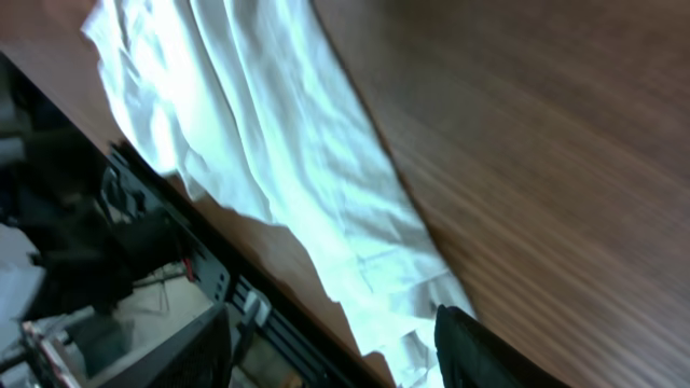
Along the optical axis, the point at (278, 57) is offset behind the point at (615, 212) by 0.08 m.
The depth of the point at (399, 205) is 0.24 m.
From the viewpoint of this photo, the point at (317, 255) is 0.28 m away.
Comparing the point at (344, 338) and the point at (578, 63), the more distant object is the point at (344, 338).
Going straight from the point at (278, 57) to the point at (399, 205) covers 0.14 m.
The point at (588, 181) is at a depth of 0.18 m.
